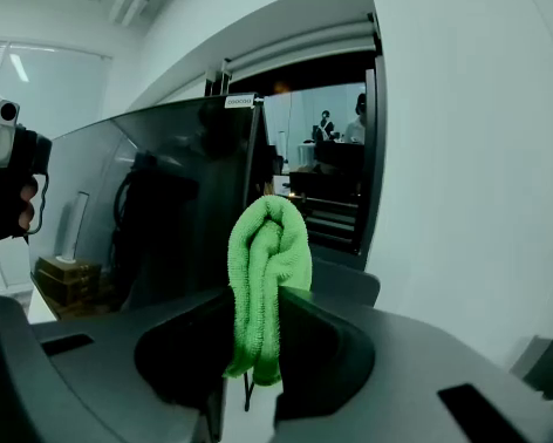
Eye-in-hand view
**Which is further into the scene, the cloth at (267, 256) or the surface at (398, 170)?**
the surface at (398, 170)

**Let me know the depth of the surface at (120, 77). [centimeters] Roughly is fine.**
106 centimeters

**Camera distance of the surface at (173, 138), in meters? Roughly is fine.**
0.12 meters

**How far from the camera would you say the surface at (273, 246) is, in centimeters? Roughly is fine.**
10 centimeters

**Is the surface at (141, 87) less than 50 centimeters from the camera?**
no

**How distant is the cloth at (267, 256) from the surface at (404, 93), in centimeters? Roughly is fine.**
69 centimeters

